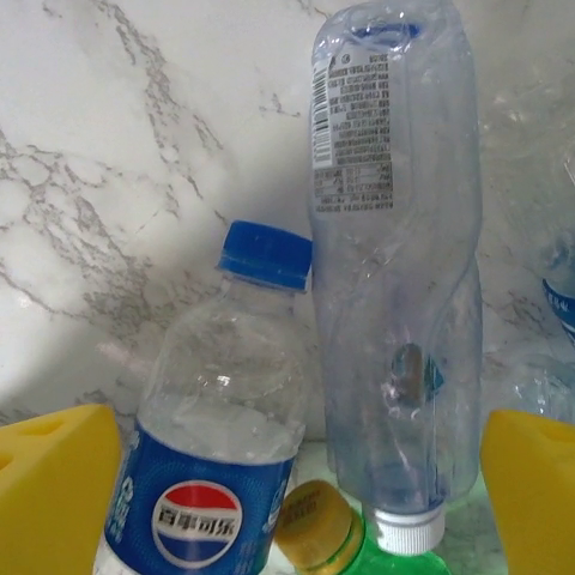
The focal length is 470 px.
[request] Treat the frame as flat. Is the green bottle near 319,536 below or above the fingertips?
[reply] below
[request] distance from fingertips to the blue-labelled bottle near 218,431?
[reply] 0.053 meters
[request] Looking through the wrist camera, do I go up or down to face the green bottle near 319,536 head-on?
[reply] down
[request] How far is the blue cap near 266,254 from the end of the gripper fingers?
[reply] 0.068 meters
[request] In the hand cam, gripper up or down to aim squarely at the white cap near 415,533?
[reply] down
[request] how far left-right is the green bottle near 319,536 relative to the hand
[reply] right 0.007 meters
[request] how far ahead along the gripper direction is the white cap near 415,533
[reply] 0.035 meters
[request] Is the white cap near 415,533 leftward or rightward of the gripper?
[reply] right
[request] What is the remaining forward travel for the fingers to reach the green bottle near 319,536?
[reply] 0.032 meters
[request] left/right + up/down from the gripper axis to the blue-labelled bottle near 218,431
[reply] left 0.025 meters and down 0.034 meters
